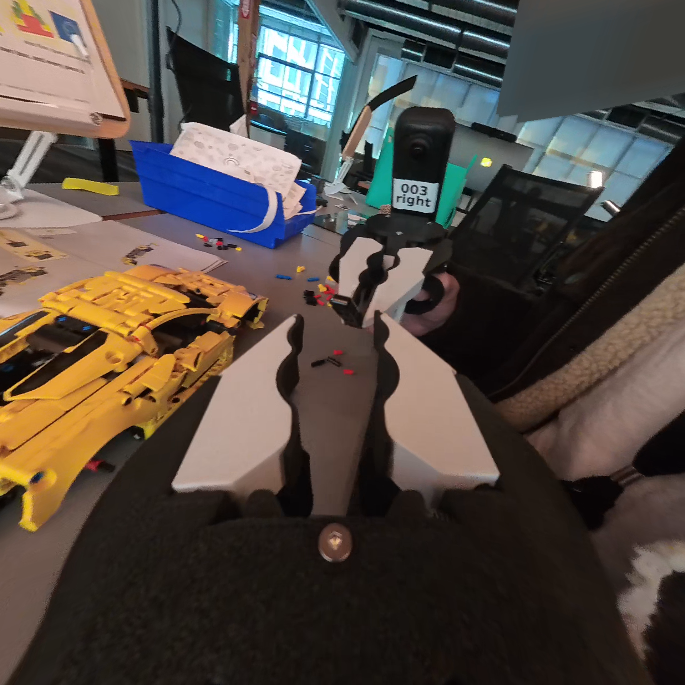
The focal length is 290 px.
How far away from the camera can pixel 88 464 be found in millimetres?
157

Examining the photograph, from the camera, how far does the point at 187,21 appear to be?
3968 mm

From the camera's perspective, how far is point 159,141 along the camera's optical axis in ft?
2.179

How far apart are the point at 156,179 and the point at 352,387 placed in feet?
1.748

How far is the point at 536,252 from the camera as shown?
1.064m

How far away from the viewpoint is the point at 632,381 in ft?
0.672

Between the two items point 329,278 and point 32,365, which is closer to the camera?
point 32,365

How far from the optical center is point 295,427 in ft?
0.248

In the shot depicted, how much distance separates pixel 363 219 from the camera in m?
1.022

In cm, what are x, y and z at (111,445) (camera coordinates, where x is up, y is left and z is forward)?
(-6.6, 14.9, 18.5)

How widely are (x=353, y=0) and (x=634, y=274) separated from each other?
7.026 metres

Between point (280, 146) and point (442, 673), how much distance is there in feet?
19.541

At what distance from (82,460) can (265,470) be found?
0.434ft

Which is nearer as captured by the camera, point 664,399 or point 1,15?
point 664,399

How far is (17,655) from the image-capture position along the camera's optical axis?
0.371ft

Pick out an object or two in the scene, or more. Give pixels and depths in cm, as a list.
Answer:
- beam (344,309): 14.5 cm
- grey table (259,267): 46.7 cm
- blue bin (207,196): 51.3 cm

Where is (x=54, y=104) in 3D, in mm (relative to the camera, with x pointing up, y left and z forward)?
(271, 327, 327)

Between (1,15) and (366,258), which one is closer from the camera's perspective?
(366,258)
